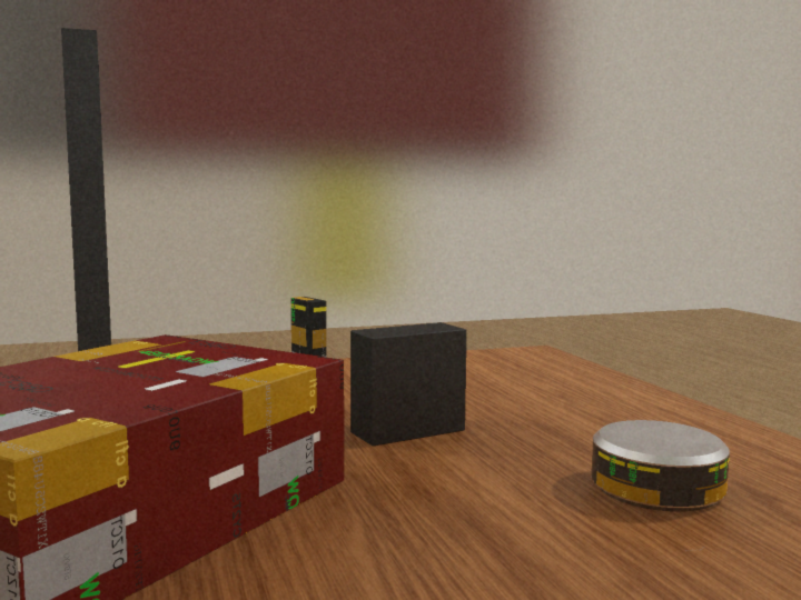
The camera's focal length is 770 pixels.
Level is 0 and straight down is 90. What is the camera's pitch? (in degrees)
8
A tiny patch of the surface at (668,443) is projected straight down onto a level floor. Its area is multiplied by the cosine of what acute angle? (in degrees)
0
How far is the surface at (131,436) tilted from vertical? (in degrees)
0
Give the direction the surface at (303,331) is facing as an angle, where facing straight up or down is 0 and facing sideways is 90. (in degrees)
90
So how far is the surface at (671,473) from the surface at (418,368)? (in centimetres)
20.9
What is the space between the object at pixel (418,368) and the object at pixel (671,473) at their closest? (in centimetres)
12.7
